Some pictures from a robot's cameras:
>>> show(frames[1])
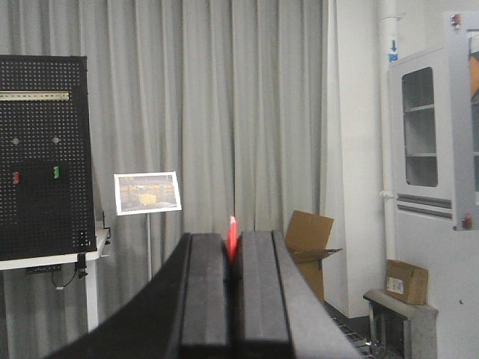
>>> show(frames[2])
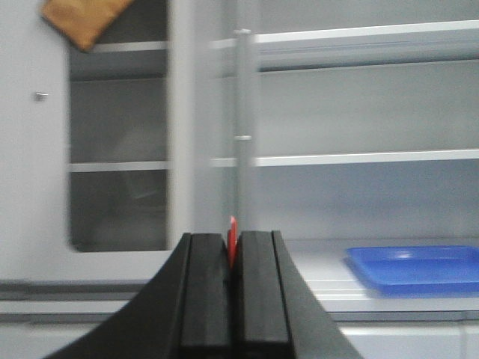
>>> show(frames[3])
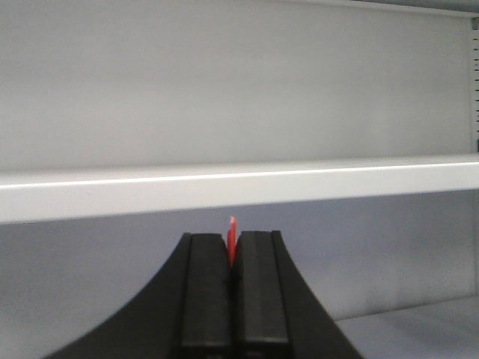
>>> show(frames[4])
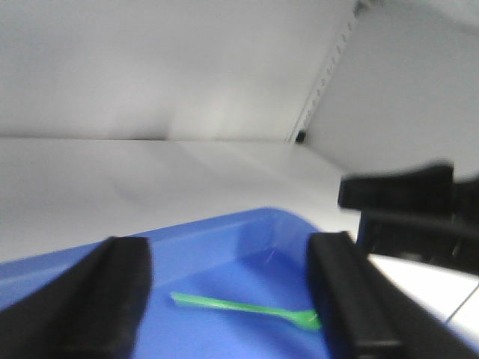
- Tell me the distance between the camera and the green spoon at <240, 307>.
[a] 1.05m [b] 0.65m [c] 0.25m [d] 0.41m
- c
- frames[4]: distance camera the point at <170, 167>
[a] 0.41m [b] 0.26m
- a
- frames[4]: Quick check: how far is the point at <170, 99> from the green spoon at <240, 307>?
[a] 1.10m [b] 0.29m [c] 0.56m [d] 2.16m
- b
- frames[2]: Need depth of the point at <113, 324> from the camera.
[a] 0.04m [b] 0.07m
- b
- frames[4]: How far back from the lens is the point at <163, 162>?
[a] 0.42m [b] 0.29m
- a
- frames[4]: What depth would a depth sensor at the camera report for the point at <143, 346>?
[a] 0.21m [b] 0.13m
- a
